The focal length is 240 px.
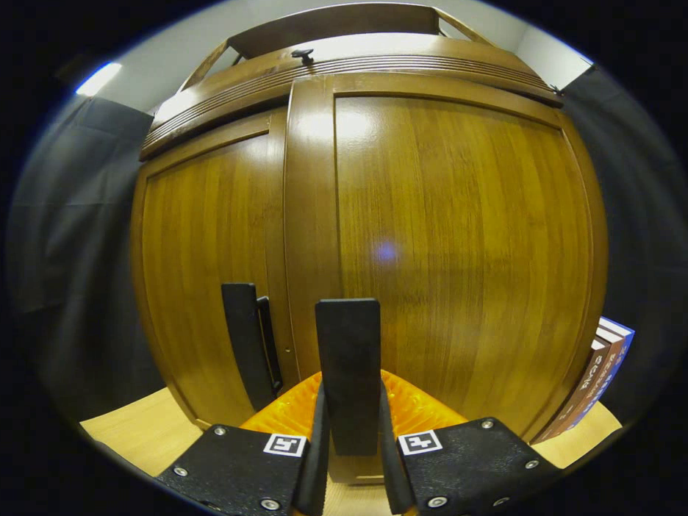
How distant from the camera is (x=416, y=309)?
16.5 cm

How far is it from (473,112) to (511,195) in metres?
0.093

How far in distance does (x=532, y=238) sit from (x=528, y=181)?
0.184 ft

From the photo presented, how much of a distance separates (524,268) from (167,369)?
1.555 feet

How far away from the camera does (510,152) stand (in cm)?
14.4

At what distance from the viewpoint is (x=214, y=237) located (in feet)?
0.692

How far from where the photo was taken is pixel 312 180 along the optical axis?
0.531 feet

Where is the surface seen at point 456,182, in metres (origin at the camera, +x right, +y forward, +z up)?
(0.084, 0.154, 0.065)

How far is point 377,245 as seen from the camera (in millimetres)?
166

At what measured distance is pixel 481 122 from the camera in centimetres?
14.6

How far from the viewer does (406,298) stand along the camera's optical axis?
16.5 centimetres

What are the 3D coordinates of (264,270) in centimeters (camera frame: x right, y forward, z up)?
(-7.0, 20.0, -1.2)

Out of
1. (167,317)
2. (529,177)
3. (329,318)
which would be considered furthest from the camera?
(167,317)

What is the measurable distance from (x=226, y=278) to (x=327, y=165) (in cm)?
15.3

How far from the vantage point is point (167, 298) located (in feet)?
0.754

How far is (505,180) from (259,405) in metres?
0.309

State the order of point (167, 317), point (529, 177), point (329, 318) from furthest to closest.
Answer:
point (167, 317) > point (529, 177) > point (329, 318)

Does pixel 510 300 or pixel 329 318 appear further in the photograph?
pixel 510 300

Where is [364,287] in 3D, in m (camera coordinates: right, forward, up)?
(0.015, 0.169, -0.025)

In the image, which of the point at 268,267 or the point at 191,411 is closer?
the point at 268,267

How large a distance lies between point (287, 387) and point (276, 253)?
145 mm

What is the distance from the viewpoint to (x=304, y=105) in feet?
0.539

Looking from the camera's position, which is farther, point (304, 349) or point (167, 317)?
point (167, 317)
